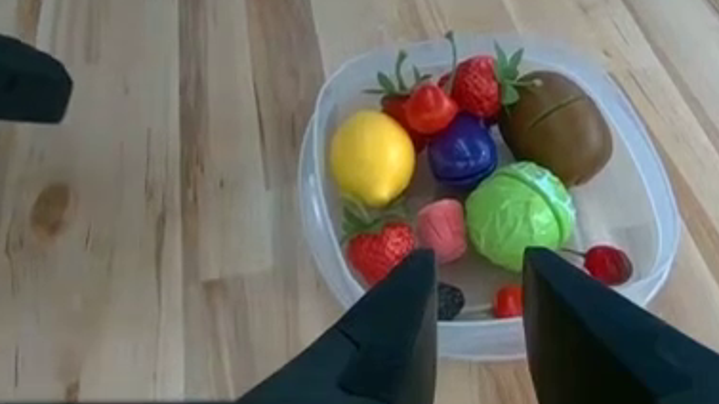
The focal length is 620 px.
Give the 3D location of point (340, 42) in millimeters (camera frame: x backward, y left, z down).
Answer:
(-407, 12, -105)

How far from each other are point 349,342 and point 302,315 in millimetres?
235

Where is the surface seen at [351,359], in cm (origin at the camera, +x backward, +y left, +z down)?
(-6.9, 0.1, 1.7)

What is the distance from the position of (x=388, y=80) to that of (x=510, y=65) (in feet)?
0.223

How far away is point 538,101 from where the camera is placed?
1.004 ft

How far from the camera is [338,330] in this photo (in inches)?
3.01

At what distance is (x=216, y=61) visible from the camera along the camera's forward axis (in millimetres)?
398

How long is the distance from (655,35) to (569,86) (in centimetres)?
15.7

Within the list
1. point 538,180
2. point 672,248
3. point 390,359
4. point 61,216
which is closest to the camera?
point 390,359

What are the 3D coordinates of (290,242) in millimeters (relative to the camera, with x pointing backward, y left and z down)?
(-325, 34, 21)

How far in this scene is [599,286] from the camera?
8.5 cm

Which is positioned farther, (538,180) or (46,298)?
(46,298)

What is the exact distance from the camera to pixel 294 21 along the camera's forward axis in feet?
1.374

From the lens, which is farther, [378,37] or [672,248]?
[378,37]

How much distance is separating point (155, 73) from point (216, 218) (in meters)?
0.116

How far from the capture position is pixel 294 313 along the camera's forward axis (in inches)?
11.95

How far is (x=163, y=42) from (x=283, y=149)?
0.119 metres

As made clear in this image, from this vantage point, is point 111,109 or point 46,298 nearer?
point 46,298

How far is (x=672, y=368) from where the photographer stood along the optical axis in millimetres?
62

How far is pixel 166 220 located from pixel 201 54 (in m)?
0.123

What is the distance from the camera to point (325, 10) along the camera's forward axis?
42.5 centimetres

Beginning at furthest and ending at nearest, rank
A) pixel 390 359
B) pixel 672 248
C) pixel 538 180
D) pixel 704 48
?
1. pixel 704 48
2. pixel 672 248
3. pixel 538 180
4. pixel 390 359

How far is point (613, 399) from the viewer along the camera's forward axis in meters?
0.065
